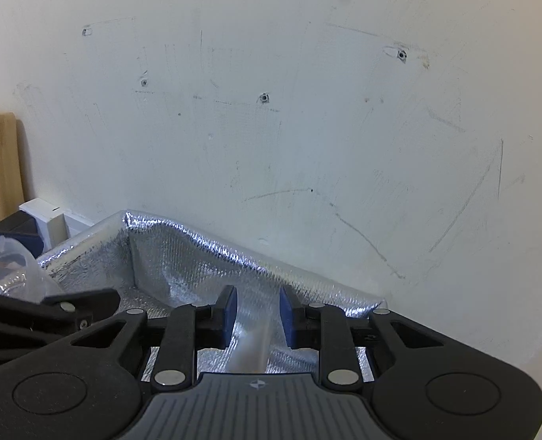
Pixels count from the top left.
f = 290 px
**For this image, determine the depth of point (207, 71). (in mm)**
Roughly 237mm.

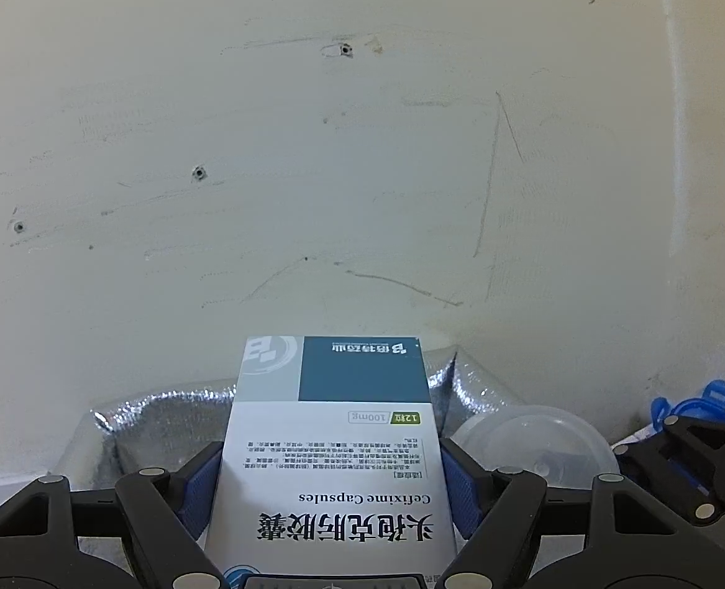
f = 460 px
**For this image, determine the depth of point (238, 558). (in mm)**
Roughly 99mm.

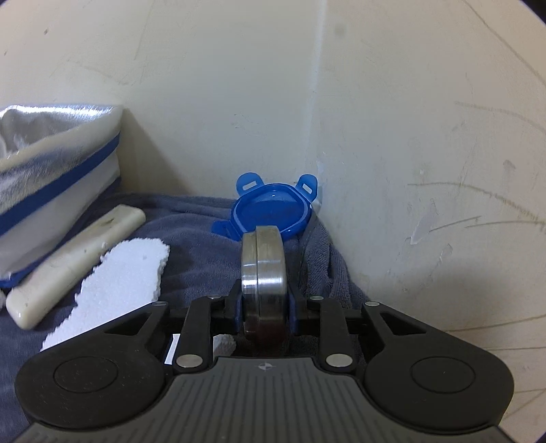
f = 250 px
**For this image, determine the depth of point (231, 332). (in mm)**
Roughly 91mm.

